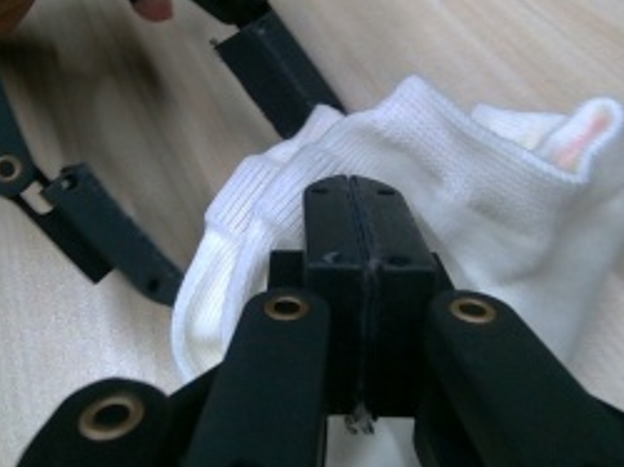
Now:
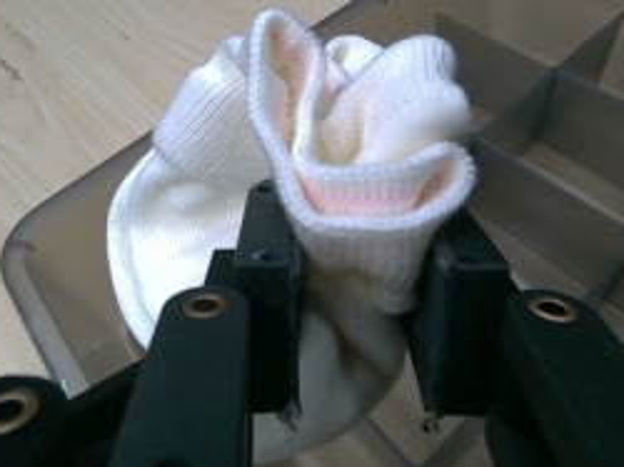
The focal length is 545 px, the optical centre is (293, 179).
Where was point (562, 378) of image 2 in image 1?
on the gripper
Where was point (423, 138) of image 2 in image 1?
moved
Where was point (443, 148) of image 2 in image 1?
moved
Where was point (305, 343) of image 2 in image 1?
moved
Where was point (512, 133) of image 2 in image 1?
out of view
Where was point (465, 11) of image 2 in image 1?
out of view
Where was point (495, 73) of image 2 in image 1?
out of view
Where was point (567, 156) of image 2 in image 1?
out of view
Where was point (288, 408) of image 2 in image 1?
on the gripper
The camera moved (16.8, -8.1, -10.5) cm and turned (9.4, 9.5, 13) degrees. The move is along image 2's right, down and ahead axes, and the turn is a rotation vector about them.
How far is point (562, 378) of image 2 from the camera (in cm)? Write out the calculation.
In image 1: it moves with the camera, so can't triangulate
Estimated depth: about 5.5 cm
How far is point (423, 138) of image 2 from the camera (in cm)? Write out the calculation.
In image 1: it moved, so can't triangulate
Estimated depth: about 7.7 cm
